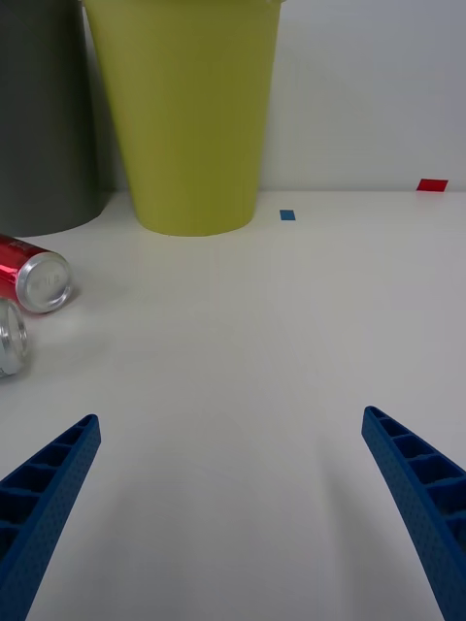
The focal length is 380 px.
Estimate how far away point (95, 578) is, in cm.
16.3
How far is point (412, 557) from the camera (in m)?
0.17
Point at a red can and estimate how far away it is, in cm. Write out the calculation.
Location: (36, 278)
Edges: (21, 304), (41, 248)
Apparent size = √((41 - 21)² + (304 - 248)²) = 59 px
Real size ≈ 4.7 cm
Depth = focal length × real size / apparent size = 380 × 4.7 / 59 = 30.3 cm
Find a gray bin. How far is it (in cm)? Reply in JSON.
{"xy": [48, 143], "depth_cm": 40.4}
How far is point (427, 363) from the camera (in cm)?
27.5
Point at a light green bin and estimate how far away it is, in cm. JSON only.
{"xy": [188, 104], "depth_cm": 36.3}
